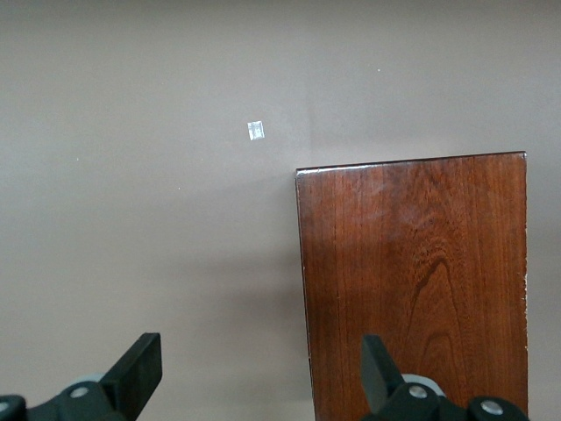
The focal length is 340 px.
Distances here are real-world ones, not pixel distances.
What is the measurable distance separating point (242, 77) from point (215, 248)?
0.295m

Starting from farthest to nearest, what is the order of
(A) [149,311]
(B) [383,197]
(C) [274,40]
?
(A) [149,311]
(C) [274,40]
(B) [383,197]

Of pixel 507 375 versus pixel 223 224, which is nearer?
pixel 507 375

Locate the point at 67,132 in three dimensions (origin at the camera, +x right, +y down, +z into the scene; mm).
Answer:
(-370, -139, 577)

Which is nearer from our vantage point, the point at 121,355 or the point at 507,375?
the point at 507,375

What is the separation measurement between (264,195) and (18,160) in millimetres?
429

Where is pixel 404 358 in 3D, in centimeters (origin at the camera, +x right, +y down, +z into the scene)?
(14.3, 17.0, 39.8)

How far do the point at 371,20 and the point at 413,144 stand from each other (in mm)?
215

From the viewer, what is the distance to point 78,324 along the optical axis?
613 millimetres

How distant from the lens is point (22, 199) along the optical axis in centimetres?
58.9

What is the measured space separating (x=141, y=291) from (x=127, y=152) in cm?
24.7

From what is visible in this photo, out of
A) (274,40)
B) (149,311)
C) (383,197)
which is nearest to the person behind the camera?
(383,197)

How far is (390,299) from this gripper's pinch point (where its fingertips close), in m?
0.265

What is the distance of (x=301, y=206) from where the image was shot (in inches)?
14.89

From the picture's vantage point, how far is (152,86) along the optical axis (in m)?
0.568

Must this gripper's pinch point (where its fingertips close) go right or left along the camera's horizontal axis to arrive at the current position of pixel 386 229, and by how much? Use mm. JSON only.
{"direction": "right", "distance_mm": 126}

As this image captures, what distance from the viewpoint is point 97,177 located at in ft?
1.918

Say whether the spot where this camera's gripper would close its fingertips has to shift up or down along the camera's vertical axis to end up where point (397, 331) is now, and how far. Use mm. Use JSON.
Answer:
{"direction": "down", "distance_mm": 75}

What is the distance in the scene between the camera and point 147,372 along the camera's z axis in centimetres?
13.7

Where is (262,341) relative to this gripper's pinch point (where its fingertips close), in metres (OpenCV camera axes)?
(-0.027, 0.168, 0.450)

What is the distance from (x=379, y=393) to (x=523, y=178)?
1.188 ft

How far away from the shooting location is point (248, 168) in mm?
582

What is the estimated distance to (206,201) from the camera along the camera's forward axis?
588 millimetres

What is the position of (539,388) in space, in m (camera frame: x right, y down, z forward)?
(0.471, 0.320, 0.621)

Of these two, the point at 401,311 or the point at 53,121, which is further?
the point at 53,121

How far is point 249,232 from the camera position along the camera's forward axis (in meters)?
0.594

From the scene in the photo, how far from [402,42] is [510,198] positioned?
1.077 feet
